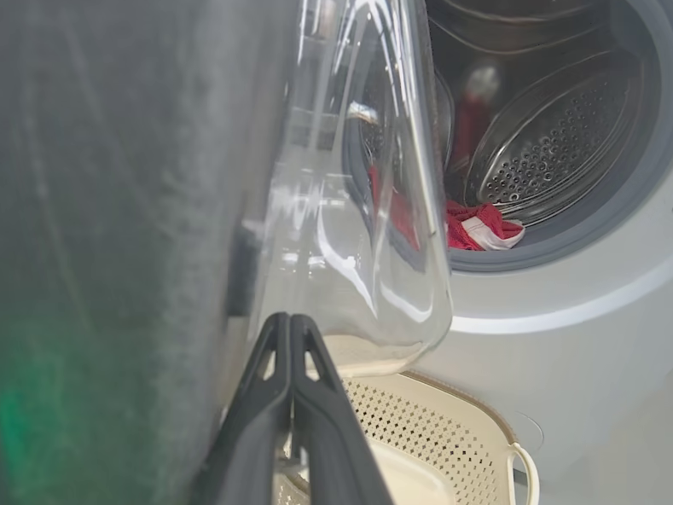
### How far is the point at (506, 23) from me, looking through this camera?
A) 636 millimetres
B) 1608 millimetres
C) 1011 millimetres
A

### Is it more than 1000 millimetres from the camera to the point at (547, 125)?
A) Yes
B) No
B

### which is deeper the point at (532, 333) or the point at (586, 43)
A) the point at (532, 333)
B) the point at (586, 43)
B

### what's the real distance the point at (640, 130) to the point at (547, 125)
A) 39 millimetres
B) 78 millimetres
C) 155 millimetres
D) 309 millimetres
D

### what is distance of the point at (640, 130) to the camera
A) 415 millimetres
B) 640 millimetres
A

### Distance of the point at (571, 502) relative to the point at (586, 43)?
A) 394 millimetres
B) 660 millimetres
B

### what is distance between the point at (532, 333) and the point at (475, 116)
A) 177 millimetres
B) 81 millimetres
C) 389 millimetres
C

